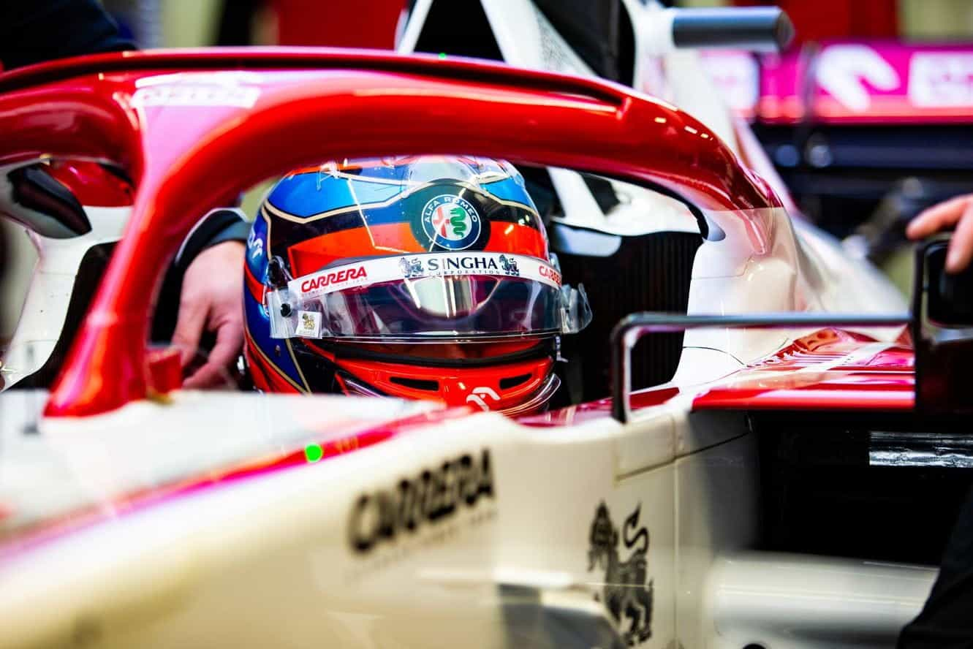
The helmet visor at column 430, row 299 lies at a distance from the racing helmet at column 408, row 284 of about 0.02 m.
